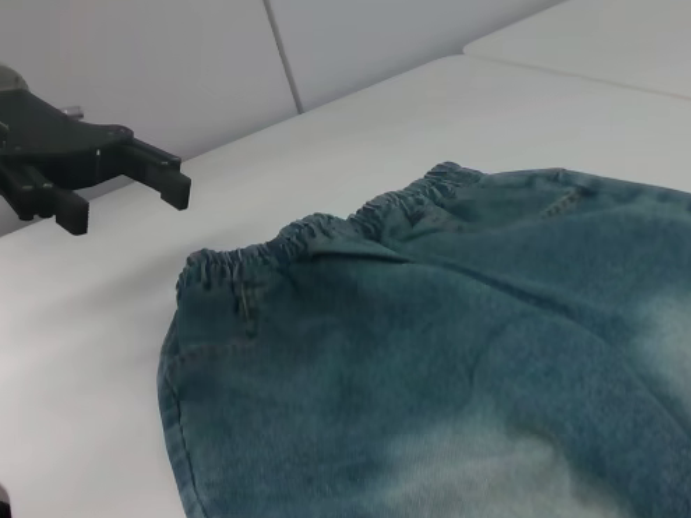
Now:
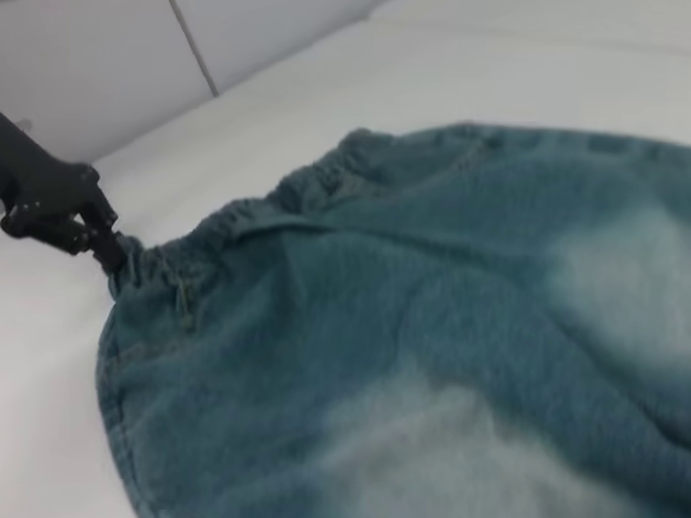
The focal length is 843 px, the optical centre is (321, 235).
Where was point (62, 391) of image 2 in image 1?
[123, 382]
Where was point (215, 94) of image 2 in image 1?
[300, 111]
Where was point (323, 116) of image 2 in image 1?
[409, 144]
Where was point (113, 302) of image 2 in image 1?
[179, 302]
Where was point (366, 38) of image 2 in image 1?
[459, 72]
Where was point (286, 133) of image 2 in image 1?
[370, 156]
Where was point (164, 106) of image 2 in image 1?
[249, 115]
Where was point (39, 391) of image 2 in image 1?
[101, 379]
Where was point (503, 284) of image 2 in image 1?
[593, 338]
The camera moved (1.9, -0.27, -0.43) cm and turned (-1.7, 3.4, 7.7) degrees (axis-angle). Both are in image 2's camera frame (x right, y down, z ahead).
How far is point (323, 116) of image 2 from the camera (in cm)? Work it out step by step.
Match in image 1: (409, 144)
Lens distortion: small
Corrected for the turn = (409, 144) rotated by (1.7, -3.4, -7.7) degrees = (344, 111)
Parallax in x = 344 − 323 = 21 px
Pixels from centre = 344 − 321 = 23 px
Depth = (focal length × move right − pixels from centre × move ahead) / parallax = (843 × 1.9 − 23 × (-0.43)) / 21 = (1601.7 − (-9.89)) / 21 = 1611.59 / 21 = 76.7 cm
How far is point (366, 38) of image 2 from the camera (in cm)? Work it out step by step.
Match in image 1: (459, 72)
Lens distortion: small
Corrected for the turn = (459, 72) rotated by (1.7, -3.4, -7.7) degrees = (384, 34)
Parallax in x = 384 − 366 = 18 px
Pixels from centre = 384 − 321 = 63 px
Depth = (focal length × move right − pixels from centre × move ahead) / parallax = (843 × 1.9 − 63 × (-0.43)) / 18 = (1601.7 − (-27.09)) / 18 = 1628.79 / 18 = 90.5 cm
